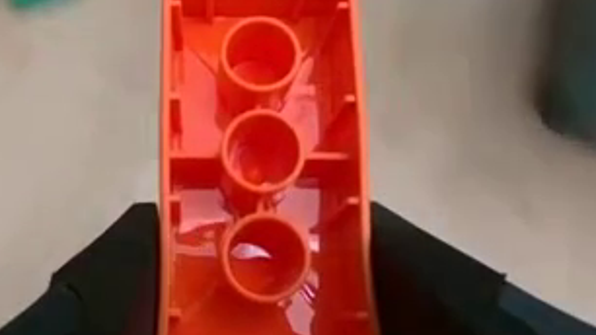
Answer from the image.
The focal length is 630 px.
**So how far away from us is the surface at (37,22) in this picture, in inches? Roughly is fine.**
Depth: 11 in.

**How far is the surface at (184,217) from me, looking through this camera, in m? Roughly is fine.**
Roughly 0.10 m.

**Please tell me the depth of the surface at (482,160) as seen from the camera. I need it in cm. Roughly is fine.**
Roughly 34 cm from the viewpoint.

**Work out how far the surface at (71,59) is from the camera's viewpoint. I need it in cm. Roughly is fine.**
I'd estimate 29 cm.

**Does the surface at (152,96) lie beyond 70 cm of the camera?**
No

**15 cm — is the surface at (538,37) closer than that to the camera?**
No

